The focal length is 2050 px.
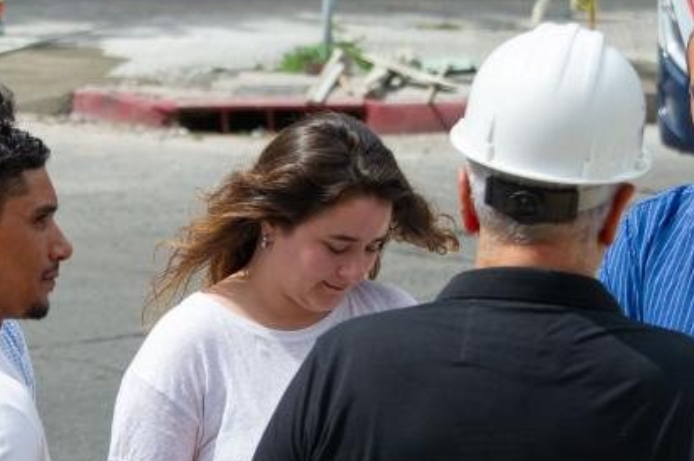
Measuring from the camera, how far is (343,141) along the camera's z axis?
11.1ft

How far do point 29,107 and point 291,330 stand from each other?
1061 centimetres

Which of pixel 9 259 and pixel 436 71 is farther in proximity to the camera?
pixel 436 71

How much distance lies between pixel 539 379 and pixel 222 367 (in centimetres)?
103

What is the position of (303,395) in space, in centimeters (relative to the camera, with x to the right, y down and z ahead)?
(-5, 19, 241)

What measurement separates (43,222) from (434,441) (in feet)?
2.44

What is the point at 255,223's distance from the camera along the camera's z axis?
3408 mm

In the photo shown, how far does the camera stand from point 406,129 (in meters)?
13.4

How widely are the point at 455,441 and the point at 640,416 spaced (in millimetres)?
211

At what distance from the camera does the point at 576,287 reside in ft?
7.90

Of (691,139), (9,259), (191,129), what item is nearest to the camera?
(9,259)

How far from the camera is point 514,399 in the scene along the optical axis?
7.59ft

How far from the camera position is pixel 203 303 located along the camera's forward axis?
3.34 metres

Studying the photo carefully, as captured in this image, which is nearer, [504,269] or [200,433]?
[504,269]

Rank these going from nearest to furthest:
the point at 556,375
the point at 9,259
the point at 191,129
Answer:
the point at 556,375
the point at 9,259
the point at 191,129

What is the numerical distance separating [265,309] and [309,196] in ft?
0.66

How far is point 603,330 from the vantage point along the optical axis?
2.36 meters

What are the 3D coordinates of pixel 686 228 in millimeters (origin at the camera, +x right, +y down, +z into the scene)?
(559, -3, 3383)

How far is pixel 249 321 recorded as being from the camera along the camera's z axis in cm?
334

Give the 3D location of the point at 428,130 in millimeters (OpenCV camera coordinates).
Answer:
(532, -655, 13455)

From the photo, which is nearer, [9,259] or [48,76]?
[9,259]

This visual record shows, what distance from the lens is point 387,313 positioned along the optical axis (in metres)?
2.44

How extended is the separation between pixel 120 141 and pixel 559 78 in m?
10.5
